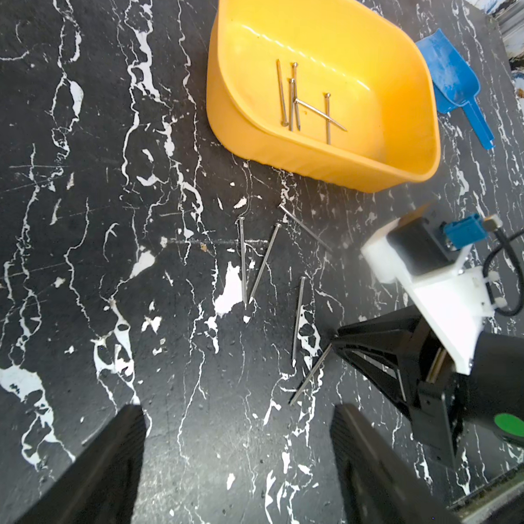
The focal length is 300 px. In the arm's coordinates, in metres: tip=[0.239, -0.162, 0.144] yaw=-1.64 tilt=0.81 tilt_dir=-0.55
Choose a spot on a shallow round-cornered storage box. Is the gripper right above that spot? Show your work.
Shallow round-cornered storage box: at (361, 62)
Spot straight below the gripper: (158, 369)
Gap right in the picture ≈ 0.203 m
Gap up in the picture ≈ 0.301 m
Picture right, in the arm's axes = (cos(yaw), sin(yaw)) = (cos(-1.64), sin(-1.64)) = (-0.069, -0.998)
Picture up, in the arm's axes = (-sin(yaw), cos(yaw)) = (0.998, -0.069)
Move = gap right · picture right + gap up · picture up = 0.203 · (-0.069, -0.998) + 0.301 · (0.998, -0.069) = (0.286, -0.223) m
Target = tip + move = (0.239, -0.162) + (0.286, -0.223) = (0.525, -0.385) m
Distance to move = √(0.286² + (-0.223)²) = 0.363 m
Lined up (within 0.02 m)? 0.363 ≥ 0.02, so no
